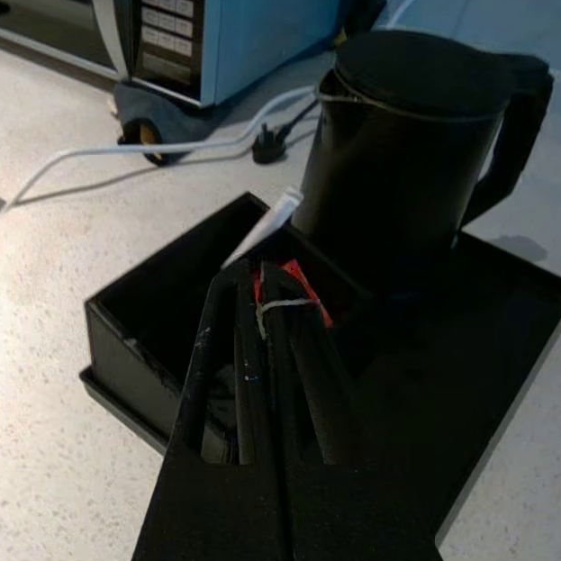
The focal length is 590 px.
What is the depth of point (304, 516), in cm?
7.4
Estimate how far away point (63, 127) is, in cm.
66.0
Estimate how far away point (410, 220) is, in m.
0.404
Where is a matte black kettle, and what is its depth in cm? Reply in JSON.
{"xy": [418, 93], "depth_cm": 35.5}
